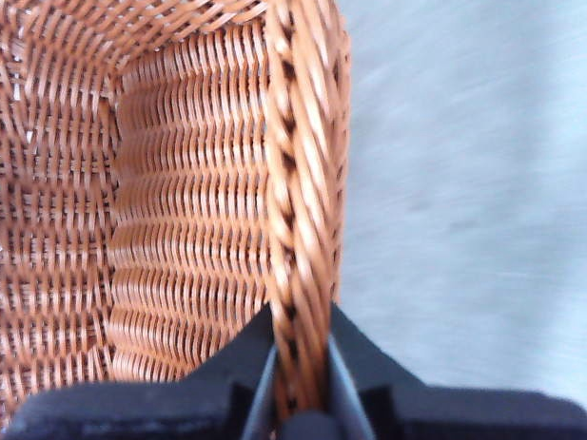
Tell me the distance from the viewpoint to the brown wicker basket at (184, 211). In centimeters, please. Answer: Approximately 21.2 centimeters
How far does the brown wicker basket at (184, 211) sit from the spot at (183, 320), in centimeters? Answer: Approximately 5.3 centimeters
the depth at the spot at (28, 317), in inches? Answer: Approximately 8.4 inches
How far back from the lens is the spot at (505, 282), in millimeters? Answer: Approximately 216 millimeters
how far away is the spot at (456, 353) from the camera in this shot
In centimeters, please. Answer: Approximately 22.1 centimeters
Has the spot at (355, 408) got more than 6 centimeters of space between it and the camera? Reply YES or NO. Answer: YES
